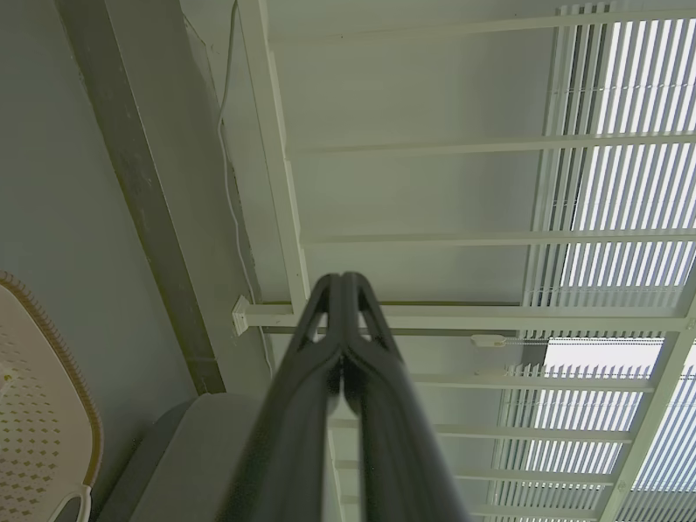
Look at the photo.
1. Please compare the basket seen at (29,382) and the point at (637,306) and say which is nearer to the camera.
basket seen at (29,382)
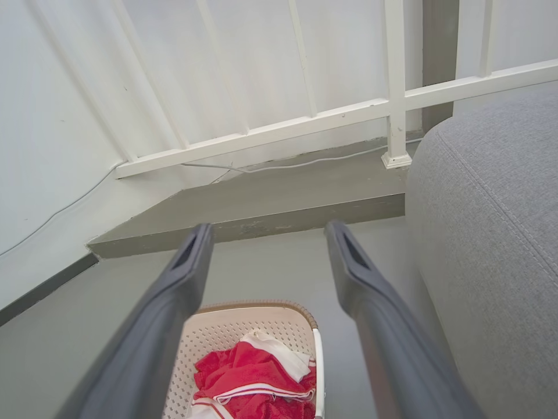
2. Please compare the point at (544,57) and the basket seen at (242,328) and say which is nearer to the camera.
basket seen at (242,328)
